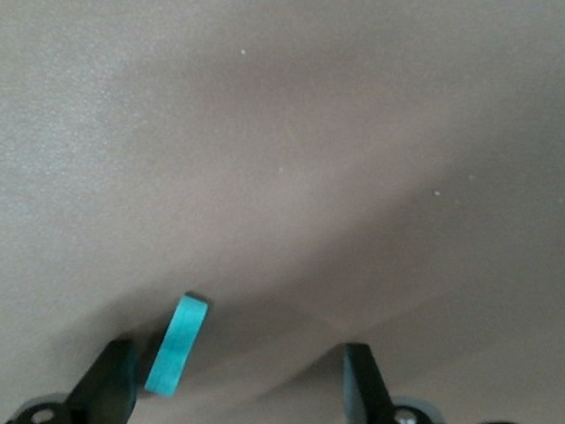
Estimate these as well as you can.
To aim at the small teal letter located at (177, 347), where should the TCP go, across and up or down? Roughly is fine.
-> 17 mm to the left, 16 mm up
